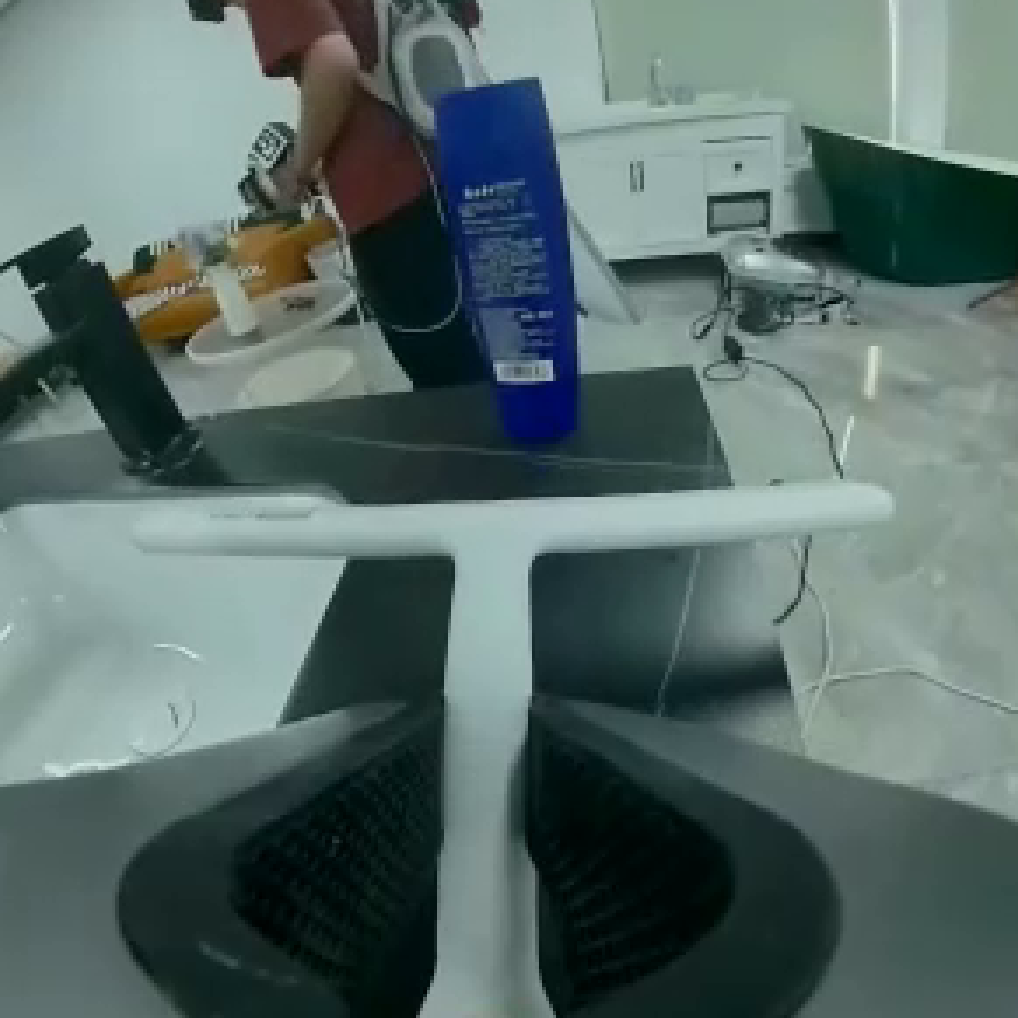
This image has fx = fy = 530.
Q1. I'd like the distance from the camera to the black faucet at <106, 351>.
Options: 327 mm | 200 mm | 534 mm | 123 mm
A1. 327 mm

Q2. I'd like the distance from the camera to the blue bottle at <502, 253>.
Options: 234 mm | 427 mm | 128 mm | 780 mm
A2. 234 mm

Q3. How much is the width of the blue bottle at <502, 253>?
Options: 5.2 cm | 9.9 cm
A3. 5.2 cm

